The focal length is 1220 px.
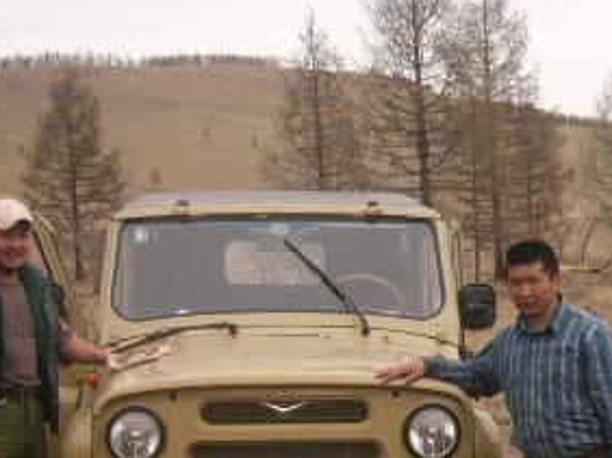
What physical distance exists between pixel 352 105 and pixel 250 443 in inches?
1316

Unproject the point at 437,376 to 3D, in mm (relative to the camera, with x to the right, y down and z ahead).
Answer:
(510, 574, 4700)

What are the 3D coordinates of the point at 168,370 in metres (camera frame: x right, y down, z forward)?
(-0.54, 0.56, 4.85)

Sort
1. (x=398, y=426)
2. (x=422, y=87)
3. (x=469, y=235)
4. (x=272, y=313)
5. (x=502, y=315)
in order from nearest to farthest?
1. (x=398, y=426)
2. (x=272, y=313)
3. (x=502, y=315)
4. (x=422, y=87)
5. (x=469, y=235)

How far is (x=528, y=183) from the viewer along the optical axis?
36986 mm

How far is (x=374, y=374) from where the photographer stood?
15.3ft

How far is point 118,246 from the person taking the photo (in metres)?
5.95

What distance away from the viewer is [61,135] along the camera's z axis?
133ft

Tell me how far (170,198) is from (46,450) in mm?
1460

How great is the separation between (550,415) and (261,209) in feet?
6.81

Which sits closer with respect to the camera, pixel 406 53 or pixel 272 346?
pixel 272 346

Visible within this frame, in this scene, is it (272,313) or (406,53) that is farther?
(406,53)

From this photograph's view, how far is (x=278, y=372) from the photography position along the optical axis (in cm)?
466

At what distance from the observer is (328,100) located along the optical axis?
37.0 metres

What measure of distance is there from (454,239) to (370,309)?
2.22ft

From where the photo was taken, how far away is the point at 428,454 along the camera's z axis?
4646 millimetres

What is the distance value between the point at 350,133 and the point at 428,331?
31.0 meters

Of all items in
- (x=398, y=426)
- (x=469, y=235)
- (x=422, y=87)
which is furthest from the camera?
(x=469, y=235)

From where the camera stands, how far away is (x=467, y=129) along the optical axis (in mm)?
33490

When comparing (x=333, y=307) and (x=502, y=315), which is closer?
(x=333, y=307)

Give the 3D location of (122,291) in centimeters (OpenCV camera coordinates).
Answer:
(-86, 30, 588)

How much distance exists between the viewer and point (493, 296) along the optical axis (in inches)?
224

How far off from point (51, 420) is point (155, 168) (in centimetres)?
6856
